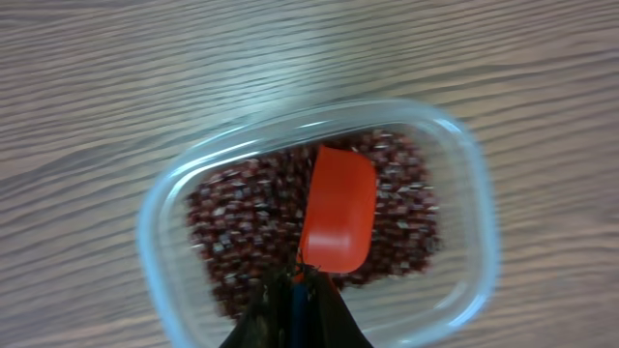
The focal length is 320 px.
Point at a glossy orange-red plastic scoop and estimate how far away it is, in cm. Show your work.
Location: (336, 236)
Edge pixels: (330, 271), (351, 152)
Apparent span = √((351 − 330)² + (271 − 152)²) = 121 px
Actual span ≈ 6.0 cm
Distance = focal length × actual span / apparent span = 320 × 6.0 / 121 = 15.9 cm
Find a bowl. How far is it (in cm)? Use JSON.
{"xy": [409, 309], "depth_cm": 22.6}
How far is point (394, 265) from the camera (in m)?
0.184
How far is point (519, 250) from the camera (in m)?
0.224
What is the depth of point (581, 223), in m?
0.224
